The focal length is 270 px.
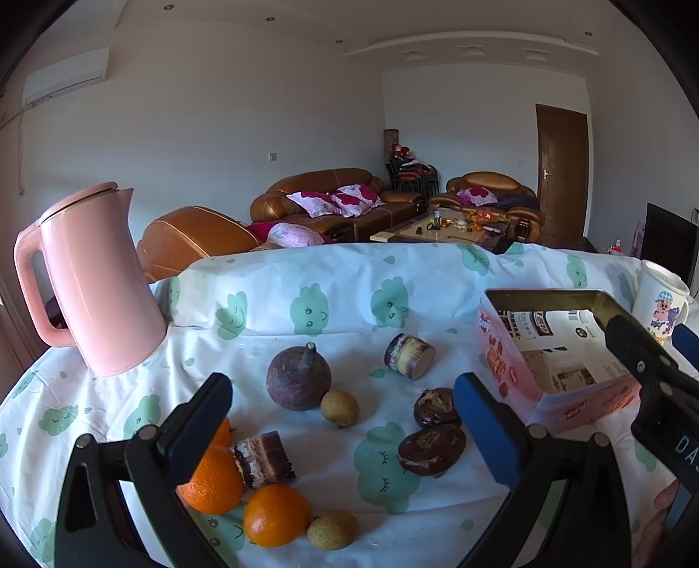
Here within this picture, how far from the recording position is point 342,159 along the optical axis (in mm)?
3329

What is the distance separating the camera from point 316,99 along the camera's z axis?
2.683 metres

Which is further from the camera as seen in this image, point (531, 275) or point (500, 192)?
point (500, 192)

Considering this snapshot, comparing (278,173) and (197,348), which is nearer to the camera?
(197,348)

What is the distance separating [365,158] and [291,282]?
404.3 cm

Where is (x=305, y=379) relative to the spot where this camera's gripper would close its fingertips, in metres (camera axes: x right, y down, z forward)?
(-0.025, 0.021, 0.048)

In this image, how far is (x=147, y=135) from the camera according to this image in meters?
1.418

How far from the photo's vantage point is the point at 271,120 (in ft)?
7.634

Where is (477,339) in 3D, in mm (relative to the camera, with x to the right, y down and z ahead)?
(141, 42, 251)

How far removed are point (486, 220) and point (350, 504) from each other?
2.170 metres

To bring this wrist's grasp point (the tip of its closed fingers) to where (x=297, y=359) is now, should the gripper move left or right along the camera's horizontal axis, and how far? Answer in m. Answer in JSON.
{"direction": "left", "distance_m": 0.032}

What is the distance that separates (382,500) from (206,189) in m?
2.532

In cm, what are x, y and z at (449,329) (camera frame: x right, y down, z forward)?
(11.6, 3.3, 27.0)

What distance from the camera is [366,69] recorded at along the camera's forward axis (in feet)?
10.388

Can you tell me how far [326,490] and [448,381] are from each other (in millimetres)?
133

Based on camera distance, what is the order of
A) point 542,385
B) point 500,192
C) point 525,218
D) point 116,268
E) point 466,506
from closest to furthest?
1. point 466,506
2. point 542,385
3. point 116,268
4. point 525,218
5. point 500,192

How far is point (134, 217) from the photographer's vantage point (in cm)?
157.2

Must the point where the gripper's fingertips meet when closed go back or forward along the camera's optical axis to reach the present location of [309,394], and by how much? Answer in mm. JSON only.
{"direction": "forward", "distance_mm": 48}

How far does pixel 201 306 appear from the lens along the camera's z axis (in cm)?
31.4

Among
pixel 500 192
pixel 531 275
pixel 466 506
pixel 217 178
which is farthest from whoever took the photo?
pixel 500 192

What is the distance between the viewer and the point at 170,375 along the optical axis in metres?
0.222

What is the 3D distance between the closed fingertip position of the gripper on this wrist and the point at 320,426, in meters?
0.078

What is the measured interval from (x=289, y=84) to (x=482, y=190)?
279.8cm

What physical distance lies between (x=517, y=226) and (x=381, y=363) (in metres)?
3.282

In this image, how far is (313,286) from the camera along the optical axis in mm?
309

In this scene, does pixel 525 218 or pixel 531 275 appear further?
pixel 525 218

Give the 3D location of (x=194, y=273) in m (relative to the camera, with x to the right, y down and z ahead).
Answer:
(-0.201, -0.035, 0.324)
